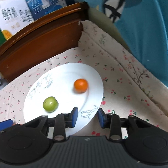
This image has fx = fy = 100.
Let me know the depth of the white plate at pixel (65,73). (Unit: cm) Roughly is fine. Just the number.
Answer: 23
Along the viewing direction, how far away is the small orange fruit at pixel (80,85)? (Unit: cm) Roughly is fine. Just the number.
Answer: 18
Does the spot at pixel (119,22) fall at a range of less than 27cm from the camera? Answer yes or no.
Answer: yes
